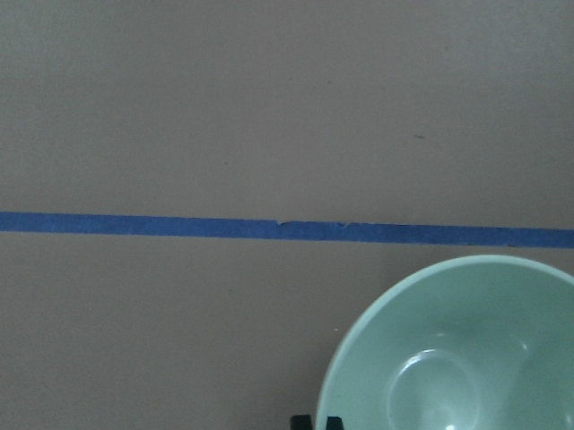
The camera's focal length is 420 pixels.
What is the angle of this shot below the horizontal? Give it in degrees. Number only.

80

